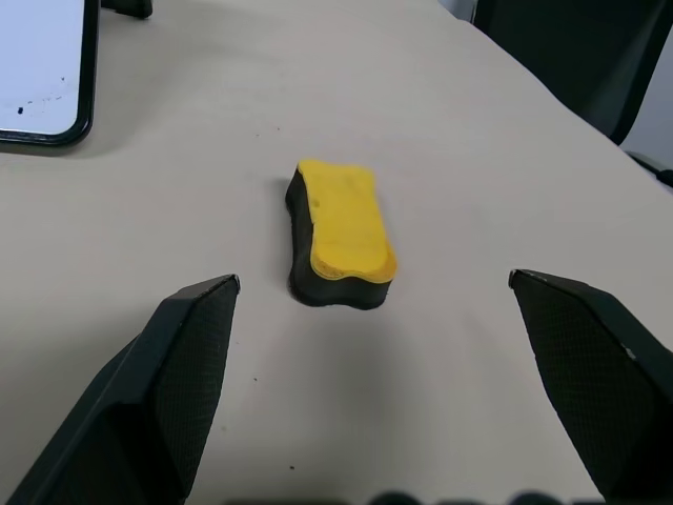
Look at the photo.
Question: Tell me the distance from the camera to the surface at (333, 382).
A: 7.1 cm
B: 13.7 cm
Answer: B

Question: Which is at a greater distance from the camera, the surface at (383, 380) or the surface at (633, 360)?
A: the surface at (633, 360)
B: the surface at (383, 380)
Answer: B

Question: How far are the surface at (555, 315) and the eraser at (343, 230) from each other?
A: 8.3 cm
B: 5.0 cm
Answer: A

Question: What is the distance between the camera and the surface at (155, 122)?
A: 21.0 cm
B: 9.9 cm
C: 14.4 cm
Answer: A

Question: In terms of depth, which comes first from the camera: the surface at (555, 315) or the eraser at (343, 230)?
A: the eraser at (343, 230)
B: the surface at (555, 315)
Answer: B

